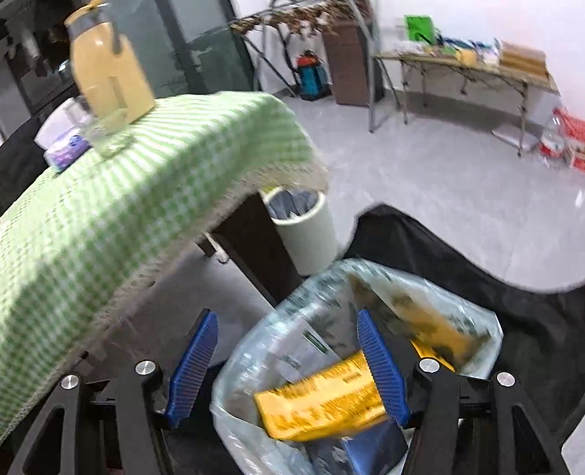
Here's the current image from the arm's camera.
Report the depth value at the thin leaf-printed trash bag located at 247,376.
The camera is 261 millimetres from the thin leaf-printed trash bag located at 247,376.
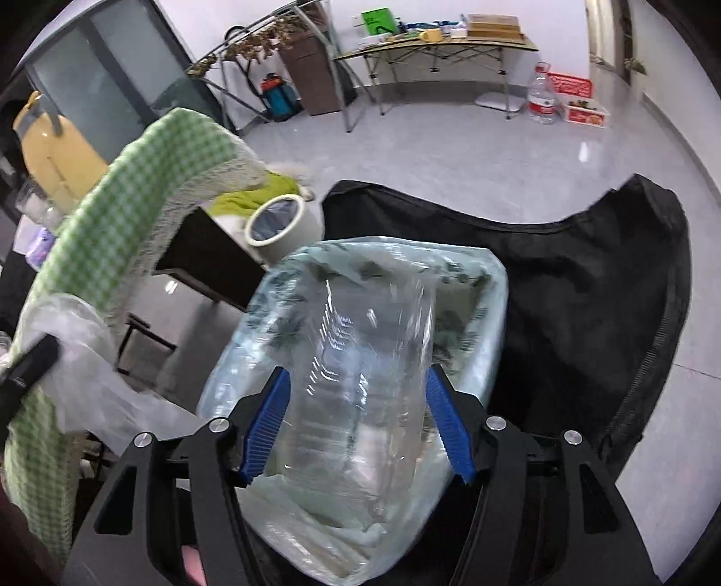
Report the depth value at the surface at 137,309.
The camera is 1384 millimetres from the surface at 137,309.
